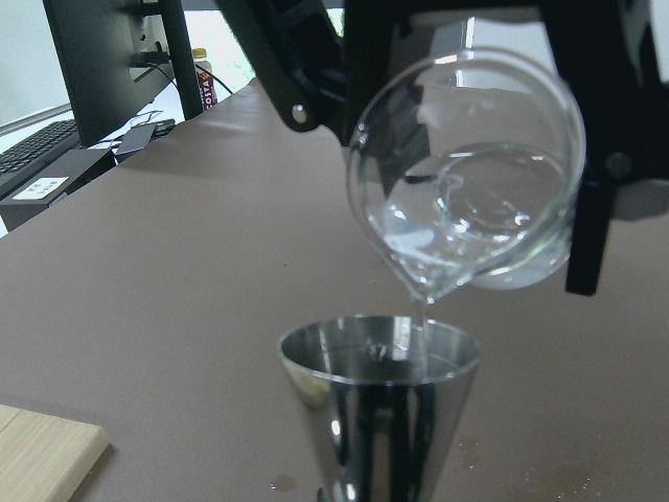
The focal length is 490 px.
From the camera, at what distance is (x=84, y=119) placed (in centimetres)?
71.6

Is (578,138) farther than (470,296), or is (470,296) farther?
(470,296)

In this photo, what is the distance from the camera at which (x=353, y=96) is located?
111 millimetres

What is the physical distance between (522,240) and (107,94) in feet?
2.712

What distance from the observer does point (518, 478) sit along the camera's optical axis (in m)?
0.292

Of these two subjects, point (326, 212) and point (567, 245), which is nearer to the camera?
point (567, 245)

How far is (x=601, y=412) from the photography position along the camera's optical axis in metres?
0.330

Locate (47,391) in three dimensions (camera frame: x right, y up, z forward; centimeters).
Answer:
(-21.5, -10.3, 36.3)

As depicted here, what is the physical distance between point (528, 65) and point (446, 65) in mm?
16

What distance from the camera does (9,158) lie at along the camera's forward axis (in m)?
0.990

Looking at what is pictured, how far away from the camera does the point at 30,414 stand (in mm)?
323

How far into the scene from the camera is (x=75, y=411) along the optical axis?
0.346 meters

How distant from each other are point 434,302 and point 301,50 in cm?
34.5

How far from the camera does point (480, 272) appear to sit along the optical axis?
0.351 ft

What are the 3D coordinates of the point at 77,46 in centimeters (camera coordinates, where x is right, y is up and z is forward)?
(-36.6, 29.5, 68.8)

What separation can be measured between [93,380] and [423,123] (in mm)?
356

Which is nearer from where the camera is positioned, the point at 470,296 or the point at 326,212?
the point at 470,296

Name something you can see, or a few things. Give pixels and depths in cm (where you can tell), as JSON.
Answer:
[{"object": "polished steel cone-shaped jigger", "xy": [382, 392], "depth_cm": 9.3}, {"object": "clear round-walled glass cup", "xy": [470, 179]}]
